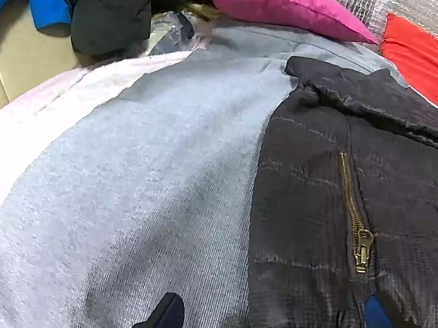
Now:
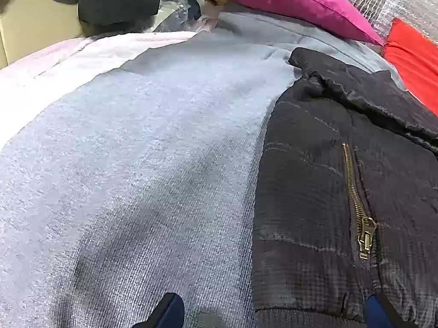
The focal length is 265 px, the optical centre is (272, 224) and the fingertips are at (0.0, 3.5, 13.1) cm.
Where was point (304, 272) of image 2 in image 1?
[298, 292]
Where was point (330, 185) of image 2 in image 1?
[325, 200]
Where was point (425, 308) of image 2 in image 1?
[427, 318]
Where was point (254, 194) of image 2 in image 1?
[249, 215]
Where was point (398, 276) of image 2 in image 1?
[397, 287]
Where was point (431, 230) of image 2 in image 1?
[434, 234]
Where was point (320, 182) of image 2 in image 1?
[315, 198]
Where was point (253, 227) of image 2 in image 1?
[248, 249]
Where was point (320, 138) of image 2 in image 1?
[315, 151]
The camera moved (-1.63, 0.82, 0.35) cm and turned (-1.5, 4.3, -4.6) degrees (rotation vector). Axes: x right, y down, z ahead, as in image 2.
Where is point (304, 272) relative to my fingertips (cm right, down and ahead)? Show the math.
Same point in image 1: (298, 292)
Lens distortion: small
Without the rotation = (298, 292) rotated by (1.5, -4.3, 4.6) degrees = (273, 285)
Parallax in x = 273 - 304 = -31 px
Pixels from centre = 273 - 272 = 1 px
Depth = (focal length * move right - pixels from centre * move ahead) / parallax = (265 * (-1.63) - 1 * 0.35) / (-31) = (-431.95 - 0.35) / (-31) = -432.3 / (-31) = 13.9 cm
Right of the camera = (x - centre x) * depth / focal length = (304 - 272) * 13.9 / 265 = 1.7 cm
Down from the camera = (y - centre y) * depth / focal length = (272 - 224) * 13.9 / 265 = 2.5 cm
From the fingertips = (right, down, depth) - fingertips = (1.7, 2.5, 13.9) - (0.0, 3.5, 13.1) = (1.7, -1.0, 0.8) cm
Between the fingers? maybe
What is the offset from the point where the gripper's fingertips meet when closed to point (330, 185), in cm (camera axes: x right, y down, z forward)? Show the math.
Same point in image 1: (325, 200)
Lens distortion: small
Without the rotation = (325, 200) rotated by (1.5, -4.3, 4.6) degrees = (307, 197)
Parallax in x = 307 - 330 = -23 px
Pixels from centre = 307 - 272 = 35 px
Depth = (focal length * move right - pixels from centre * move ahead) / parallax = (265 * (-1.63) - 35 * 0.35) / (-23) = (-431.95 - 12.25) / (-23) = -444.2 / (-23) = 19.3 cm
Right of the camera: about 4.4 cm
Down from the camera: about -3.0 cm
From the fingertips = (right, down, depth) - fingertips = (4.4, -3.0, 19.3) - (0.0, 3.5, 13.1) = (4.4, -6.5, 6.2) cm
Between the fingers? no
